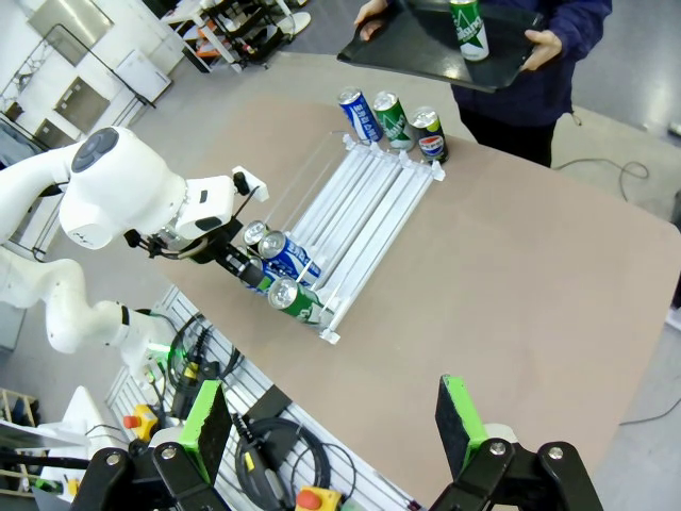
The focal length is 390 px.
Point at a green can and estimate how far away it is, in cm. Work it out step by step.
Pixel: (292, 298)
Endpoints: (293, 316), (308, 289)
Apparent span = √((308 - 293)² + (316 - 289)²) = 31 px
Real span ≈ 4.8 cm
Depth = focal length × real span / apparent span = 390 × 4.8 / 31 = 60.4 cm
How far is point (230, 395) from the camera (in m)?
0.891
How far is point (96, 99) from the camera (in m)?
3.342
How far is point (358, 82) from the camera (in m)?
2.275
